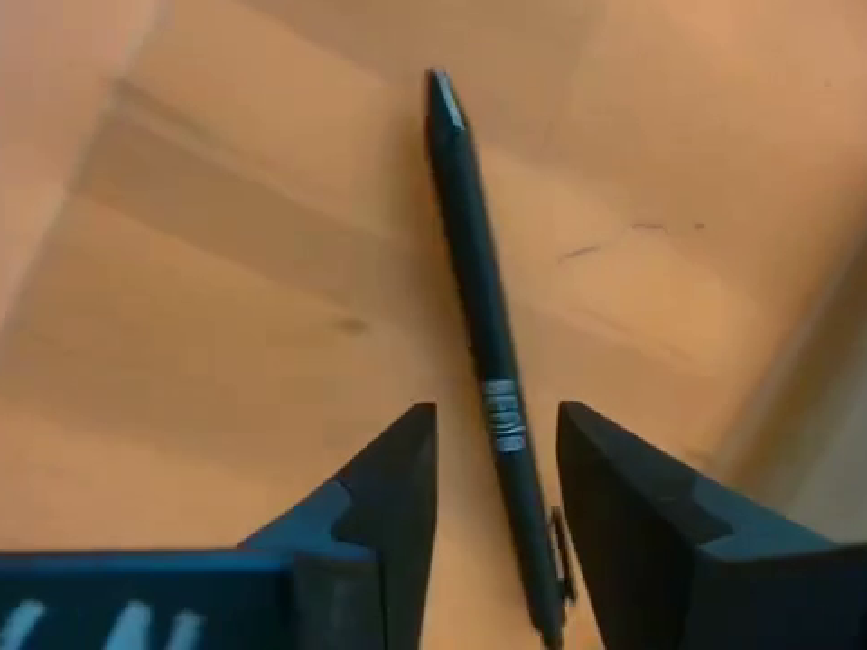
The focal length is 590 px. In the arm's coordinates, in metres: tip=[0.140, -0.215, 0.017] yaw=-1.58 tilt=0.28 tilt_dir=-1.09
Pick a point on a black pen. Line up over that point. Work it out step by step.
Black pen: at (474, 255)
Spot straight below the gripper: (465, 380)
Offset right in the picture: about 0.001 m
Offset up in the picture: about 0.029 m
Picture right, in the arm's axes = (cos(yaw), sin(yaw)) = (cos(-1.58), sin(-1.58)) = (-0.009, -1.000)
Picture up, in the arm's axes = (-sin(yaw), cos(yaw)) = (1.000, -0.009)
Move = offset right * picture right + offset up * picture up = 0.001 * (-0.009, -1.000) + 0.029 * (1.000, -0.009) = (0.029, -0.001) m
New position = tip + move = (0.140, -0.215) + (0.029, -0.001) = (0.169, -0.216) m
Length of the move = sqrt(0.029^2 + (-0.001)^2) = 0.029 m
Lined up to begin with (within 0.02 m)? 0.029 >= 0.02, so no
